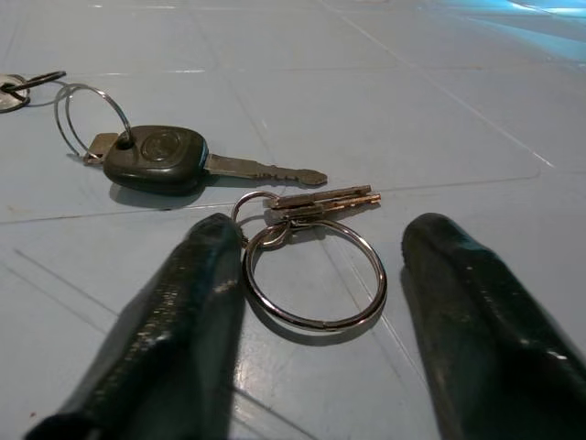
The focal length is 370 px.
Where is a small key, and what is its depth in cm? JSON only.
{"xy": [166, 159], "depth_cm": 13.5}
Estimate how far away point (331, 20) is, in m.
0.33
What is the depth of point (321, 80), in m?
0.23
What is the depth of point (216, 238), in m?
0.09
